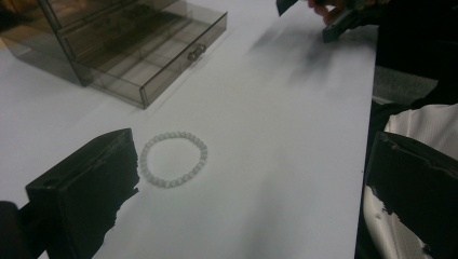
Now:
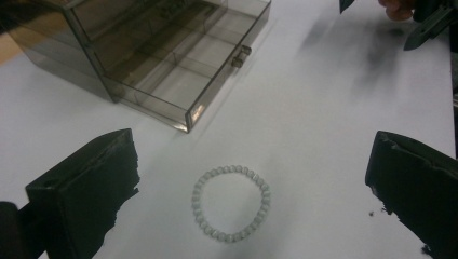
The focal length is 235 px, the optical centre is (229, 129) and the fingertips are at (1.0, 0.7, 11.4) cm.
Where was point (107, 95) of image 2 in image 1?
[77, 79]
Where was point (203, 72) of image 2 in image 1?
[163, 64]
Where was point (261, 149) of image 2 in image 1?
[206, 121]
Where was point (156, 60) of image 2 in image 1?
[125, 55]
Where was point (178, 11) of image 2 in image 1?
[145, 16]
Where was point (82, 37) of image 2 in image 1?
[55, 24]
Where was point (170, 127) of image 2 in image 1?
[129, 105]
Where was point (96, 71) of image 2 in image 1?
[67, 56]
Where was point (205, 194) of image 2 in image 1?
[153, 153]
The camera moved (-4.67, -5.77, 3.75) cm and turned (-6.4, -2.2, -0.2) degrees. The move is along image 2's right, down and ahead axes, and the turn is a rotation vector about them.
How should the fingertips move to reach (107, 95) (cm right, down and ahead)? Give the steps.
In image 1: (77, 79)
Lens distortion: small
Corrected for the turn = (77, 79) rotated by (6.4, 2.2, 0.2) degrees = (85, 52)
Parallax in y = 52 - 95 = -43 px
Pixels from centre = 52 - 129 = -77 px
Depth = (focal length × move down - pixels from centre × move ahead) / parallax = (235 × (-5.77) - (-77) × 3.75) / (-43) = (-1355.95 - (-288.75)) / (-43) = -1067.2 / (-43) = 24.8 cm
Right of the camera = (x - centre x) × depth / focal length = (107 - 229) × 24.8 / 235 = -12.9 cm
Down from the camera = (y - centre y) × depth / focal length = (95 - 129) × 24.8 / 235 = -3.6 cm
From the fingertips = (right, down, depth) - fingertips = (-12.9, -3.6, 24.8) - (1.0, 0.7, 11.4) = (-13.9, -4.3, 13.4) cm
If I closed now, would that point be between the fingertips? no
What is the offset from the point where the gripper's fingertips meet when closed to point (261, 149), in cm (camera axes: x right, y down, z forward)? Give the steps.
In image 1: (206, 121)
Lens distortion: small
Corrected for the turn = (206, 121) rotated by (6.4, 2.2, 0.2) degrees = (215, 95)
Parallax in y = 95 - 149 = -54 px
Pixels from centre = 95 - 129 = -34 px
Depth = (focal length × move down - pixels from centre × move ahead) / parallax = (235 × (-5.77) - (-34) × 3.75) / (-54) = (-1355.95 - (-127.5)) / (-54) = -1228.45 / (-54) = 22.7 cm
Right of the camera = (x - centre x) × depth / focal length = (261 - 229) × 22.7 / 235 = 3.1 cm
Down from the camera = (y - centre y) × depth / focal length = (149 - 129) × 22.7 / 235 = 1.9 cm
From the fingertips = (right, down, depth) - fingertips = (3.1, 1.9, 22.7) - (1.0, 0.7, 11.4) = (2.1, 1.2, 11.3) cm
If I closed now, would that point be between the fingertips? no
